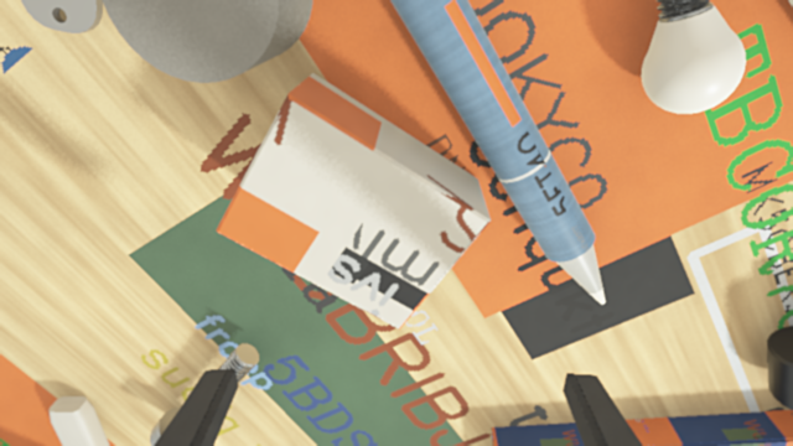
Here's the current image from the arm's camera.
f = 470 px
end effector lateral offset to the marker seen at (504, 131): 2.8 cm to the right
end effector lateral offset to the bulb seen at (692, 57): 7.0 cm to the right
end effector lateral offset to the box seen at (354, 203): 1.2 cm to the left
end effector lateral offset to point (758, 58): 10.0 cm to the right
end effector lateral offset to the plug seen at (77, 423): 13.6 cm to the left
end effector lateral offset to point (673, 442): 10.8 cm to the right
